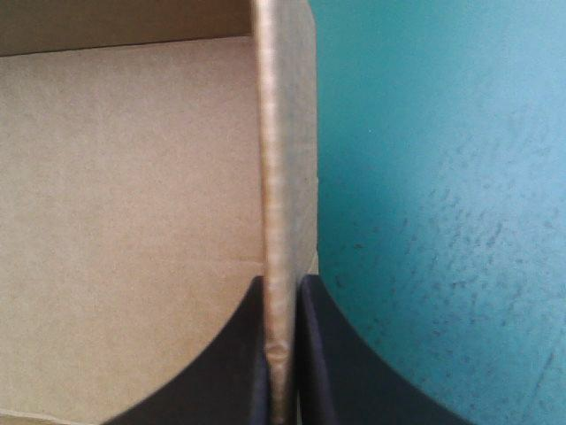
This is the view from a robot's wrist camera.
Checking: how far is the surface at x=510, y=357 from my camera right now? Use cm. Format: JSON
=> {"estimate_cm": 23.2}
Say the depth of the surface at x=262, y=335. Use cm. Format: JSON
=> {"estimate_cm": 8.7}
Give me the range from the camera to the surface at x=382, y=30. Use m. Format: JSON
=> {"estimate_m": 0.301}
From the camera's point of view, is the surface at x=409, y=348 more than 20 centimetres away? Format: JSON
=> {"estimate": true}
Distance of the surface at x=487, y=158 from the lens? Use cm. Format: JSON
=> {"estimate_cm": 25.9}
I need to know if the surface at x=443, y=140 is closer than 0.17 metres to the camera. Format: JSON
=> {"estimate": false}
